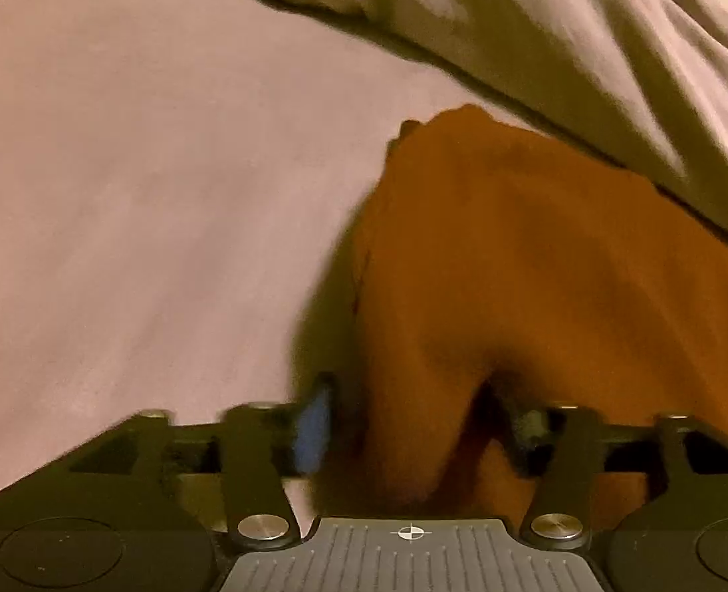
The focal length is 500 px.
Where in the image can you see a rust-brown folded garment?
(594,289)

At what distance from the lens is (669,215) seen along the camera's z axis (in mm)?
252

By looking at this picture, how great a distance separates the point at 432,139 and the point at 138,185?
13.0 cm

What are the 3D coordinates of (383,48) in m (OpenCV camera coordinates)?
(0.011, -0.173, 0.319)

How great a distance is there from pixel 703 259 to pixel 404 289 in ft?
0.61

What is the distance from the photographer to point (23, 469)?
12.2 cm

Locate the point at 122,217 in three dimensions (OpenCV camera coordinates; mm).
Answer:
(-100, -31, 186)

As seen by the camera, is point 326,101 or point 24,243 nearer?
point 24,243

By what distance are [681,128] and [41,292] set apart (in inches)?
15.00

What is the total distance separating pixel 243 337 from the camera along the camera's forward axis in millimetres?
175

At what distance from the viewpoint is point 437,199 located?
0.615 feet

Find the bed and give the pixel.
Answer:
(75, 169)

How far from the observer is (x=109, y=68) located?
0.23 meters

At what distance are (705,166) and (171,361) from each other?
35.3 centimetres

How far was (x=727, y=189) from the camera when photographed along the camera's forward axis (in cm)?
28.8

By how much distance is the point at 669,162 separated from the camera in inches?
11.63

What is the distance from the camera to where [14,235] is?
0.540ft

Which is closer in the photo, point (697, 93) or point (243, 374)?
point (243, 374)

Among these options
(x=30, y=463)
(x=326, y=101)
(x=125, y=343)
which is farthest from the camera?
(x=326, y=101)
